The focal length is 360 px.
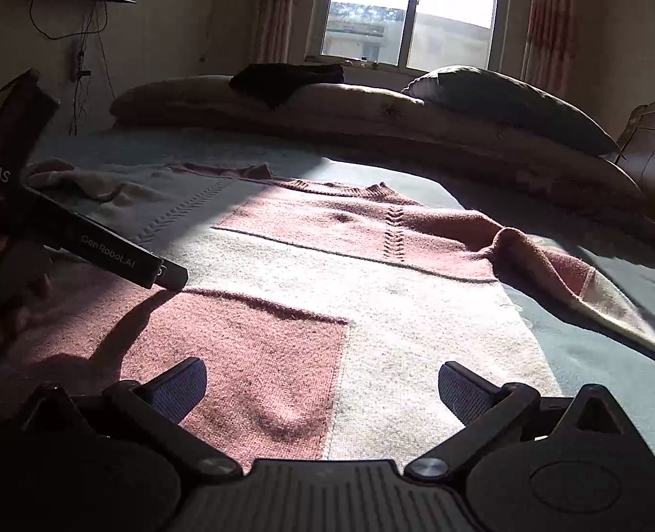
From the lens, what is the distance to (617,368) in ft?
0.57

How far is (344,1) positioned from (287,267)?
2.75 m

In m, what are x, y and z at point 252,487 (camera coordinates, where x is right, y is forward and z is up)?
(-0.012, 0.050, -0.036)

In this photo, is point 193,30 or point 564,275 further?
point 193,30

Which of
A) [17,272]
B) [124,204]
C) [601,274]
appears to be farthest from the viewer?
[124,204]

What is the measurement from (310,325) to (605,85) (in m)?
2.21

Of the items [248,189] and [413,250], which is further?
[248,189]

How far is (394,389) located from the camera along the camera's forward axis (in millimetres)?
164

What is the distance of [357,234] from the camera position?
31.4cm

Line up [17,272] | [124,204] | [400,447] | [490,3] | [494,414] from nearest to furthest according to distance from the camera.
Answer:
[494,414] < [400,447] < [17,272] < [124,204] < [490,3]

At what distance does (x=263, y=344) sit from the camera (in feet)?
0.62

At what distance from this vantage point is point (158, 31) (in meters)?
1.89

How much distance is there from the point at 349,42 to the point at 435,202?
246.0 cm

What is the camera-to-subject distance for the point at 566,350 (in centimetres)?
19.2

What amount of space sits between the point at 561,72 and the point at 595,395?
2651 millimetres

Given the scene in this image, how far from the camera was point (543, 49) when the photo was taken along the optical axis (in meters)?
1.77

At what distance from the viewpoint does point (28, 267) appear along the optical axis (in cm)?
16.6

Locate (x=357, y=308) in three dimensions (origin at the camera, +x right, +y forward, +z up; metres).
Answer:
(0.018, 0.221, -0.026)

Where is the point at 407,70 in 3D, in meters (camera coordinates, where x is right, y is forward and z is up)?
(0.550, 2.185, 1.346)

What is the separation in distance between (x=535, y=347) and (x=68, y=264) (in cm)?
35.4

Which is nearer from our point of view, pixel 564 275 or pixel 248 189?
pixel 564 275

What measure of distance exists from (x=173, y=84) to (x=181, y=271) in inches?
42.21

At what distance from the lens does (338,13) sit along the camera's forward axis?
2.22 metres
